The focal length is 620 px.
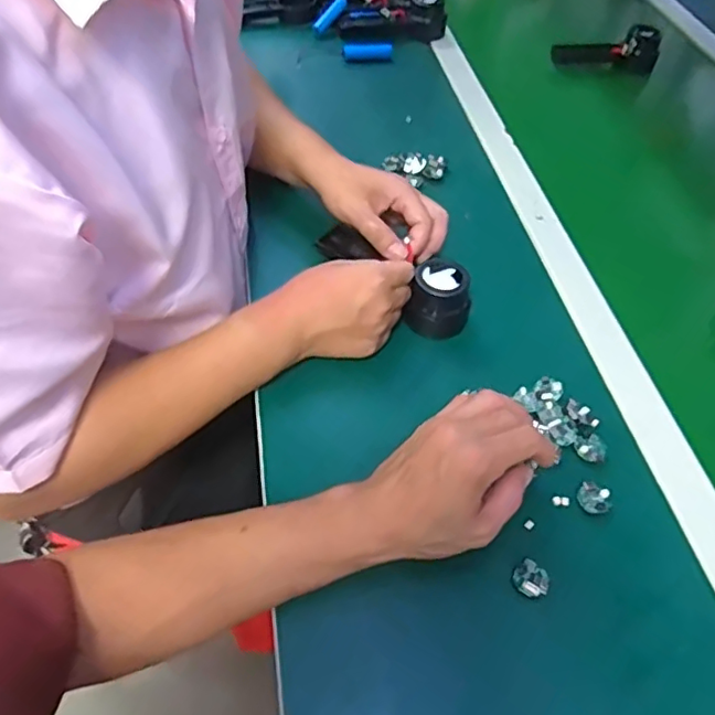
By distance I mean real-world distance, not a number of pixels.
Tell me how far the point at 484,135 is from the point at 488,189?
0.358 ft

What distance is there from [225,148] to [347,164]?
13.1cm

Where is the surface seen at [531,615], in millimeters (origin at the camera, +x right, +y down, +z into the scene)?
(115, 170, 411)

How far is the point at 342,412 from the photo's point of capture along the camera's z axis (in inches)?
20.82

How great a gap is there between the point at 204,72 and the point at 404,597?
39.8cm

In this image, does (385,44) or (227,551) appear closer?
(227,551)

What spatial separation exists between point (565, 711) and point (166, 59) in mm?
481

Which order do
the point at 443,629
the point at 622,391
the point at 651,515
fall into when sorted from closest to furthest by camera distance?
the point at 443,629, the point at 651,515, the point at 622,391

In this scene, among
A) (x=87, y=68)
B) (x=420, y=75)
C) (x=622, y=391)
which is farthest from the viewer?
(x=420, y=75)

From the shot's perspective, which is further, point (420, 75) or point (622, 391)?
point (420, 75)

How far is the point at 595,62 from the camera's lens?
2.957 feet

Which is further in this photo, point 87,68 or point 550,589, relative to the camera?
point 550,589

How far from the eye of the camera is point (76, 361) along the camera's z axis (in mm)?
378

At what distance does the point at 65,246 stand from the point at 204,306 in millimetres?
169

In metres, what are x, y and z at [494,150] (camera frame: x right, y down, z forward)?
(0.165, -0.248, 0.747)

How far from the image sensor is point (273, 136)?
2.013ft

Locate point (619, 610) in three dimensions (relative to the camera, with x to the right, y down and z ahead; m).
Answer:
(0.176, 0.170, 0.418)

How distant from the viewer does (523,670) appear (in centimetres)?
39.0

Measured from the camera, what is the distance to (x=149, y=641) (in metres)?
0.364

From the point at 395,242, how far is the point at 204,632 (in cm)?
35.8

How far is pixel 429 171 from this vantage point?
709 mm

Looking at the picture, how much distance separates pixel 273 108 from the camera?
1.983 ft

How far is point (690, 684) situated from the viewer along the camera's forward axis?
1.277ft
